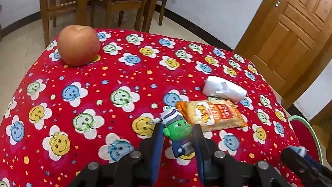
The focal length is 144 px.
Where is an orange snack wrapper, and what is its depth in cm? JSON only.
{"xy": [210, 115], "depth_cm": 17.8}
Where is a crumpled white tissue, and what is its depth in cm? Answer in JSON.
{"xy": [223, 89], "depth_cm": 22.4}
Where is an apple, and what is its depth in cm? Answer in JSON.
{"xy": [79, 45], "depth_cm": 16.6}
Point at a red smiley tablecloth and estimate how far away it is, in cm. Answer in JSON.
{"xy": [106, 113], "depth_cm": 15.5}
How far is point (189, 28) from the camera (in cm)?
185.3
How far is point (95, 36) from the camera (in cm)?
19.3
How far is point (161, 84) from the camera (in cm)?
21.9
